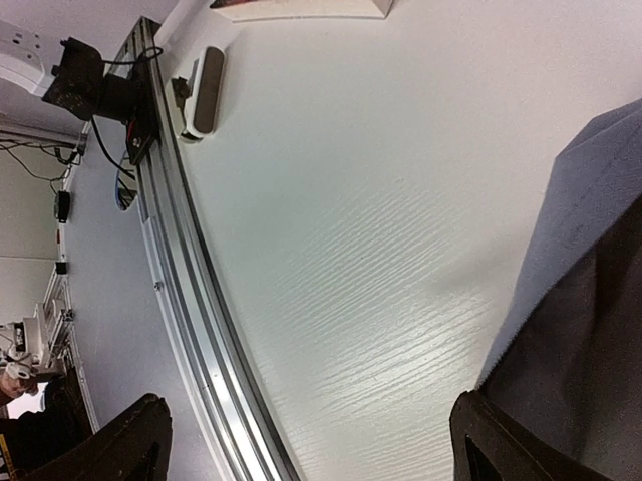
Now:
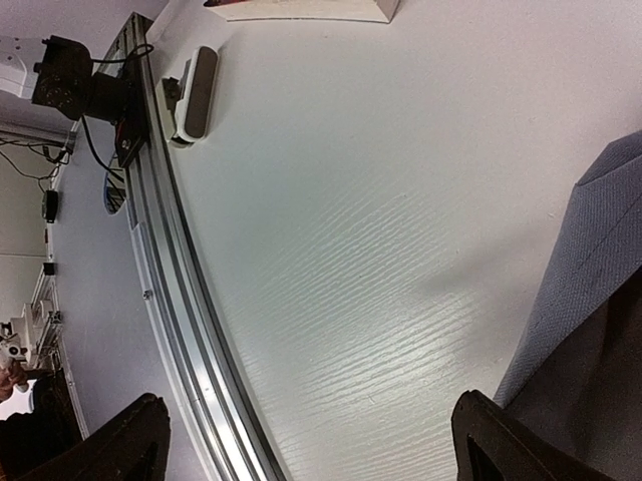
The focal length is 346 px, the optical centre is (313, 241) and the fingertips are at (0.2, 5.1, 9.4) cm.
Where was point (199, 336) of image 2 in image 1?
[209, 325]
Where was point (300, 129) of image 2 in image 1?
[302, 122]
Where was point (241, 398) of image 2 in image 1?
[254, 397]
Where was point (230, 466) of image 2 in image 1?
[243, 466]
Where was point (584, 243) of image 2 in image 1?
[564, 203]
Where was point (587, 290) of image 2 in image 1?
[567, 244]
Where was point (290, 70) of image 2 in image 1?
[292, 66]
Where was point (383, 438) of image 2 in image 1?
[393, 436]
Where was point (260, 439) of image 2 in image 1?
[273, 439]
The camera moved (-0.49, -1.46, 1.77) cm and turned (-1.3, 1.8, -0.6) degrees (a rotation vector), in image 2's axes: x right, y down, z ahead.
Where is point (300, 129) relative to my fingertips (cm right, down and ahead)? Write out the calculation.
Same point in image 1: (302, 122)
Lens distortion: too large to triangulate
Depth by eye ≈ 25.3 cm
Right of the camera ≈ -1.0 cm
Down from the camera ≈ -8.5 cm
Offset = (right, down, depth) - fingertips = (-1.0, -8.5, 25.3) - (0.2, 5.1, 9.4) = (-1.2, -13.6, 15.9) cm
If I closed now, would that point be between the fingertips? no
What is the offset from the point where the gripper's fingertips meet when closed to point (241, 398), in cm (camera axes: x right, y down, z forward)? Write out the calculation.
Same point in image 1: (254, 397)
Lens distortion: too large to triangulate
Depth by eye ≈ 26.7 cm
Right of the camera ≈ -6.1 cm
Down from the camera ≈ 13.2 cm
Offset = (right, down, depth) - fingertips = (-6.1, 13.2, 26.7) - (0.2, 5.1, 9.4) = (-6.3, 8.1, 17.3) cm
If I closed now, would that point be between the fingertips? no
